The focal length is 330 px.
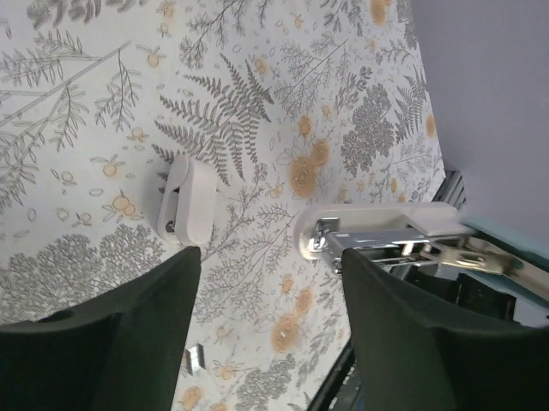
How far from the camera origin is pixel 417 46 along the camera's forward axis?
21.79 inches

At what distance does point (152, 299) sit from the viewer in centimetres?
9.1

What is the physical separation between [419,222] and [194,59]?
0.699 ft

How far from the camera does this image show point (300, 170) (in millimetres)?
366

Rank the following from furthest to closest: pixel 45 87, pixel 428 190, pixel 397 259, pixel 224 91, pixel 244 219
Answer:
pixel 428 190 → pixel 244 219 → pixel 224 91 → pixel 45 87 → pixel 397 259

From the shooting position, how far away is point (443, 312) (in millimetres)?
76

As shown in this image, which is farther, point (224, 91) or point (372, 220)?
point (224, 91)

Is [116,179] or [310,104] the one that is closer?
[116,179]

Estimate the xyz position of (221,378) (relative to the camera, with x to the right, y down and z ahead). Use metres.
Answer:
(-0.050, 0.155, 0.305)

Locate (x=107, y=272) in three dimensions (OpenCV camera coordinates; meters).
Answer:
(-0.117, 0.044, 0.230)

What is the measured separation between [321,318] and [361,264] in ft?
1.021

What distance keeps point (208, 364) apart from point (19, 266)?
17.0 centimetres

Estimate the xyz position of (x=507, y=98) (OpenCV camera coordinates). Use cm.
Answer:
(41.4, -20.0, 59.1)

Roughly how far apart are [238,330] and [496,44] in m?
0.610

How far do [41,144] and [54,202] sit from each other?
0.036 metres

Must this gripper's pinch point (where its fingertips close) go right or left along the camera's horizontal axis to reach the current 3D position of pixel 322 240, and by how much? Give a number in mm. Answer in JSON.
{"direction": "right", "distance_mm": 27}

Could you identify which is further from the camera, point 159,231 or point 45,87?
point 159,231

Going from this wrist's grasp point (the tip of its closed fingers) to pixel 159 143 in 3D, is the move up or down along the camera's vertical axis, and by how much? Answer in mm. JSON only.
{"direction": "up", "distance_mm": 69}

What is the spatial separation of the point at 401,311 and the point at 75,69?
0.235m

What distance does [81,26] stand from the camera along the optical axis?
211 mm

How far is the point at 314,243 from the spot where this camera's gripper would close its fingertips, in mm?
28

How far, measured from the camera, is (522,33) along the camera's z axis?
0.524 metres

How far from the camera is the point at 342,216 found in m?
0.166

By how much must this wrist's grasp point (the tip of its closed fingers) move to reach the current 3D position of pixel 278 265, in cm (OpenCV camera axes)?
(0.6, 4.0, 19.9)

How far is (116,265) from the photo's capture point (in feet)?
0.769

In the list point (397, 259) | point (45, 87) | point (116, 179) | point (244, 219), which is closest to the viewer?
point (397, 259)

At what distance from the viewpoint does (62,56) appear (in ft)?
0.672
